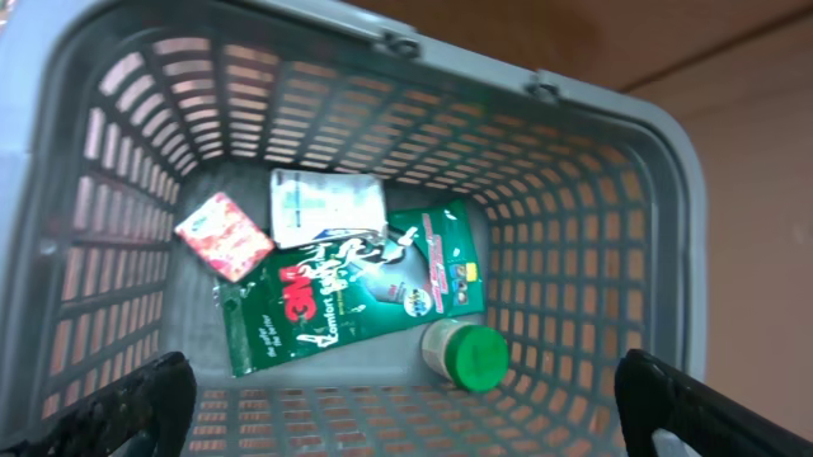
Say someone nudges the basket seen at [170, 97] straight toward the middle of the picture. Would it slide right or left? -> Right
From the camera's view, to catch the long green packet seen at [332, 293] before it topples sideways into the round green lid seen at [475, 361], put the support on its left or right side? -> Right
If the round green lid seen at [475, 361] is pushed straight away from the long green packet seen at [332, 293], which way does the round green lid seen at [475, 361] slide in the image, right or left? -> Right
If this photo were rotated 360 degrees, which side would the basket seen at [170, 97] be on, right or left? -> Left
